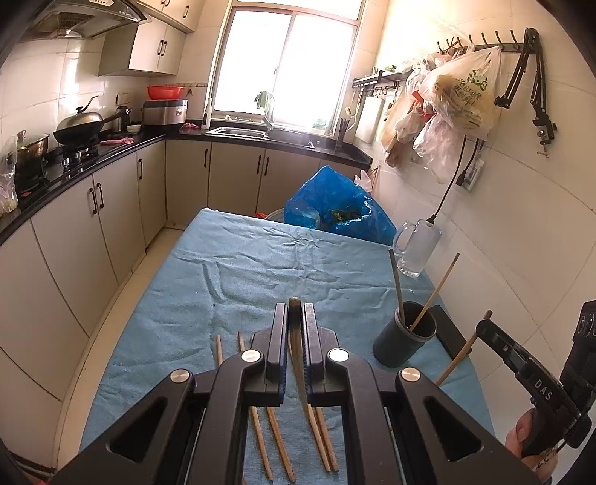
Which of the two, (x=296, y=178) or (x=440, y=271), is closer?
(x=440, y=271)

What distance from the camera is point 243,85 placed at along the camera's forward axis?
66.60 inches

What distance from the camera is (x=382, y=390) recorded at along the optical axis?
6.4cm

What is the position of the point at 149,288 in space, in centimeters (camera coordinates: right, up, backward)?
(-28.0, -8.5, -36.6)

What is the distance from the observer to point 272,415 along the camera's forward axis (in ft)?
0.81

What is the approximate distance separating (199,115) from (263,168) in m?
0.92

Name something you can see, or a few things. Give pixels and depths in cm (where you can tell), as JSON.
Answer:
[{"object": "dark utensil cup", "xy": [405, 335], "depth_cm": 31.0}, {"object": "wooden chopstick", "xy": [299, 371]}, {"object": "blue plastic bag", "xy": [335, 213], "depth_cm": 97.0}, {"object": "tiled wall", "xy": [523, 243]}, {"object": "glass mug", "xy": [417, 249]}]

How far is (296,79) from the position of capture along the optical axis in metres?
1.68

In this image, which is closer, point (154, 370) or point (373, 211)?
point (154, 370)

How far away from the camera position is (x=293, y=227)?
67.4 cm

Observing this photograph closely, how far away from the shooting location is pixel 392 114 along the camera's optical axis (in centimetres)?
108.1

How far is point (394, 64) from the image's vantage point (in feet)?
2.88

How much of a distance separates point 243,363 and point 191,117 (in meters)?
2.20

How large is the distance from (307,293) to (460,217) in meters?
0.60

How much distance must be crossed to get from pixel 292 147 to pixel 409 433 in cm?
155.4

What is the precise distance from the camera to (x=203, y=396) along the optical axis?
2.32 inches

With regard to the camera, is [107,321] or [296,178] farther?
[296,178]

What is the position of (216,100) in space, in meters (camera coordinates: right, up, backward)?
(-0.743, 1.314, -1.750)
